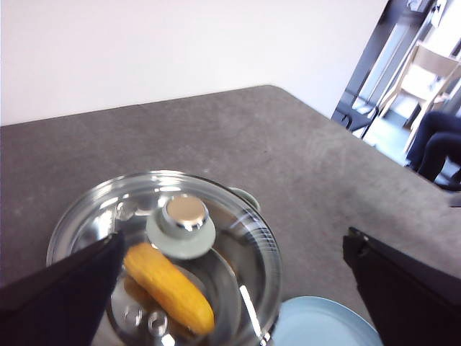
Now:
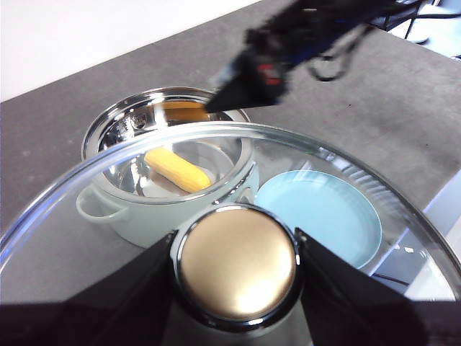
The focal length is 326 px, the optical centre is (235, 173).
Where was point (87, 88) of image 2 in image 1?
[53, 142]
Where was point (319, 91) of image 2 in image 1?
[314, 196]
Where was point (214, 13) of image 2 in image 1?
[207, 88]
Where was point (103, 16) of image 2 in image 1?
[93, 67]
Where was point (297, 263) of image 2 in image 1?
moved
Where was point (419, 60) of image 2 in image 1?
[403, 179]
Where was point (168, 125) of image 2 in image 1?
[165, 220]
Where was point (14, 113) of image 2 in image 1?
out of view
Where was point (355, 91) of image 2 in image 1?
[350, 202]
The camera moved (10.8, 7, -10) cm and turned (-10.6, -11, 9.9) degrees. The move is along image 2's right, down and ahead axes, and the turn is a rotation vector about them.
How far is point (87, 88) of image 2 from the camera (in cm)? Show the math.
Same point in image 1: (53, 142)
Lens distortion: small
With the camera's turn undone = (53, 142) rotated by (10.6, 11, -9.9) degrees = (117, 110)
Parallax in x = 117 - 87 = 30 px
Pixels from centre = 117 - 235 = -118 px
Depth = (focal length × move right - pixels from centre × move ahead) / parallax = (326 × 10.8 - (-118) × (-10)) / 30 = (3520.8 - 1180) / 30 = 2340.8 / 30 = 78.0 cm
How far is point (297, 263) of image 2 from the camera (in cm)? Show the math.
Same point in image 1: it moved, so can't triangulate
Estimated depth ≈ 10.4 cm
